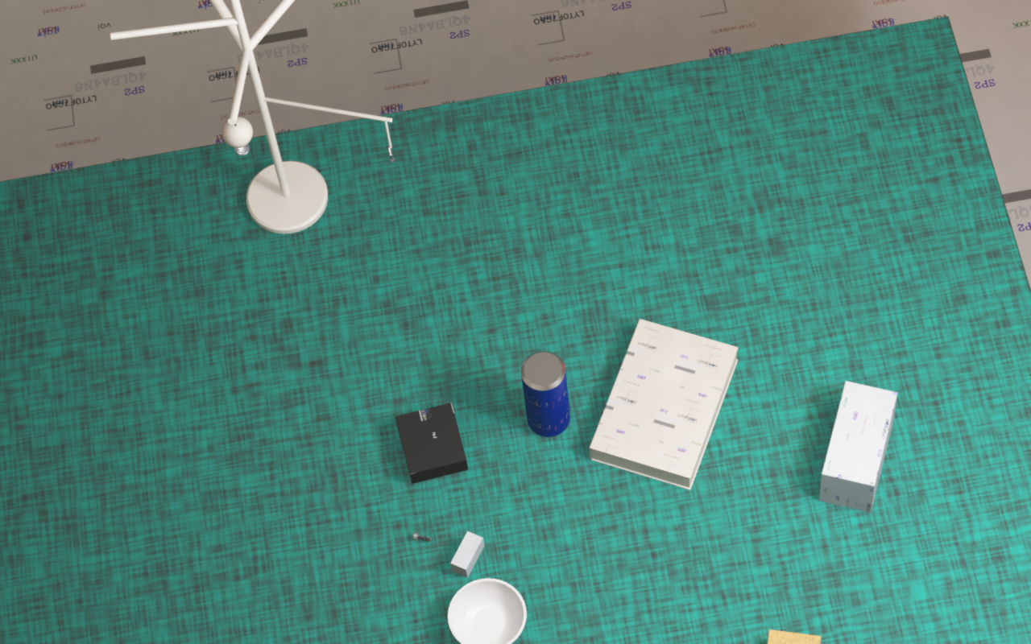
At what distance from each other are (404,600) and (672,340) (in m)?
0.460

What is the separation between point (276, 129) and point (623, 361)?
1184mm

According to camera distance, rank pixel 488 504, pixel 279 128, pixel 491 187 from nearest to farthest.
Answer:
pixel 488 504
pixel 491 187
pixel 279 128

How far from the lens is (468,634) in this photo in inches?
121.84

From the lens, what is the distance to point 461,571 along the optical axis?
123.17 inches

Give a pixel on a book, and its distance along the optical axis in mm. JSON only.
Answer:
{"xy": [664, 404], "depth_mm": 3193}

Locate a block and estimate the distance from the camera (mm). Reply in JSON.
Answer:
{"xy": [467, 554], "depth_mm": 3125}

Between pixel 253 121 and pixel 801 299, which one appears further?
pixel 253 121

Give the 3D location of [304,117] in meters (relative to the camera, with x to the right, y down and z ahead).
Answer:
(-0.340, -0.330, 4.235)

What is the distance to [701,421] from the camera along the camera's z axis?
3.179 metres

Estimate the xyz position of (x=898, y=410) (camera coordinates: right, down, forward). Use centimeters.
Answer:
(46.6, 10.8, 320.6)

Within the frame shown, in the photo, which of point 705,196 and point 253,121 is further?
point 253,121

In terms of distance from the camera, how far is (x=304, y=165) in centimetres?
341.3

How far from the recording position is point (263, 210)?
3.384m

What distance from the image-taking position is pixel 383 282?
333.8 centimetres

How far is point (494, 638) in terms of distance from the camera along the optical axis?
121.78 inches

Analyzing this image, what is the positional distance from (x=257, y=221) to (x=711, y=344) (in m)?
0.612

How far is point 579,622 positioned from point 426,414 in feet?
1.062

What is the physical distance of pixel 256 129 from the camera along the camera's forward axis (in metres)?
4.230
